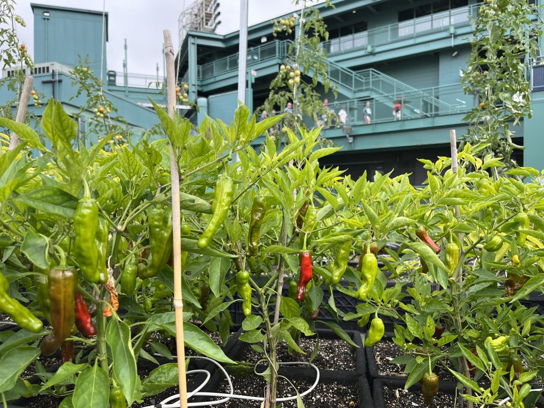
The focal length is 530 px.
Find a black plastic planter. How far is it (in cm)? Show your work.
Pixel: (324, 372)
Endpoints: (230, 350), (365, 359)
Apparent size = sqrt((365 - 230)^2 + (359 - 350)^2) = 135 px
Physical size ≈ 28.2 cm
Depth = focal length * physical size / apparent size = 530 * 28.2 / 135 = 110.7 cm
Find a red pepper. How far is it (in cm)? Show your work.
Pixel: (304, 275)
Endpoints: (300, 301), (307, 251)
Apparent size = sqrt((307 - 300)^2 + (301 - 251)^2) = 50 px
Physical size ≈ 7.7 cm
Depth = focal length * physical size / apparent size = 530 * 7.7 / 50 = 81.6 cm
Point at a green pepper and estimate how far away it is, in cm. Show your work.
Pixel: (61, 305)
Endpoints: (52, 354), (63, 252)
Apparent size = sqrt((63 - 52)^2 + (354 - 252)^2) = 103 px
Physical size ≈ 11.6 cm
Depth = focal length * physical size / apparent size = 530 * 11.6 / 103 = 59.7 cm
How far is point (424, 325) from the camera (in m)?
0.903
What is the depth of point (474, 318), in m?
0.930
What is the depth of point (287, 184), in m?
0.797
